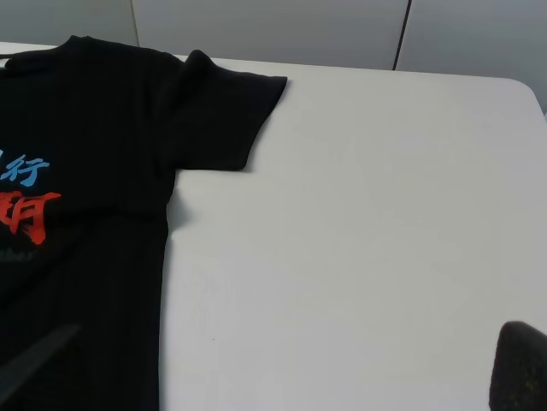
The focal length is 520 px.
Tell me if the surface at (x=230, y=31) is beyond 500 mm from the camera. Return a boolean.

true

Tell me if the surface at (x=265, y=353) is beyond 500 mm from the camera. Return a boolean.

false

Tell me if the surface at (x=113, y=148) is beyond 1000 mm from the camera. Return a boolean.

false

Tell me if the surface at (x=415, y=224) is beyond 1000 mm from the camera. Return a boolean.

false

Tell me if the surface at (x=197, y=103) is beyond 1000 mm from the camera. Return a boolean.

false

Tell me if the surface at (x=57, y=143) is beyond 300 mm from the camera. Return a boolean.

true

